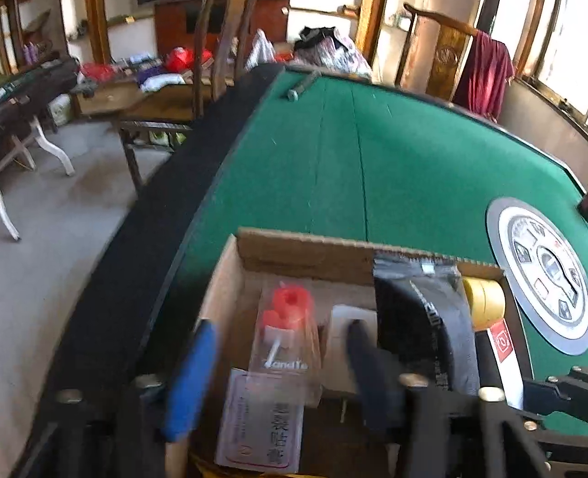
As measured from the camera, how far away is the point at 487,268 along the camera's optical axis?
0.167 metres

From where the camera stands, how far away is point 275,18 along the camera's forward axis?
5.171 ft

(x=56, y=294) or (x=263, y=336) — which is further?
(x=56, y=294)

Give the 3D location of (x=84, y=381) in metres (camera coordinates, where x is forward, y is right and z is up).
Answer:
(0.119, -0.127, -0.086)

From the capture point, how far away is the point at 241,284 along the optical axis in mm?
178

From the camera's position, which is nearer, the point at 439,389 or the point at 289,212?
the point at 439,389

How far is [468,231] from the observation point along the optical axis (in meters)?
0.249

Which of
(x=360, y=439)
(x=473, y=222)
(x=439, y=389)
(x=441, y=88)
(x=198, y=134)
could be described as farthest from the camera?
(x=441, y=88)

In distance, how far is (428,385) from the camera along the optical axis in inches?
2.74

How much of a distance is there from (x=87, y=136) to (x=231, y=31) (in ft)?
5.517

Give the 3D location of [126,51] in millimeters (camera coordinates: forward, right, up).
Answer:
(1751, -1445, 1701)

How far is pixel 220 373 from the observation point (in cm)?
14.1

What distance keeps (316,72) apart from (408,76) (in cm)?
163.4

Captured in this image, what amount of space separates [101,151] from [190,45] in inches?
43.37

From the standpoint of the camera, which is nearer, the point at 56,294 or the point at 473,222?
the point at 473,222

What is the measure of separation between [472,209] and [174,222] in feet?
1.000

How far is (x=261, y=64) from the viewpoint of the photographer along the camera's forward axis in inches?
19.83

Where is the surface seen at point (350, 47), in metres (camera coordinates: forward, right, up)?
(1.397, 0.350, 1.160)

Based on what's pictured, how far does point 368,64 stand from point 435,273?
2055mm

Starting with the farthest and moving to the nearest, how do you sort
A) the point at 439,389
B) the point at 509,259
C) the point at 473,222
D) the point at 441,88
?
the point at 441,88 > the point at 473,222 > the point at 509,259 > the point at 439,389

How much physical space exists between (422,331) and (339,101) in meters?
0.401

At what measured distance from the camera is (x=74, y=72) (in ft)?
3.103

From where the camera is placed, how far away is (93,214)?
3.805 ft
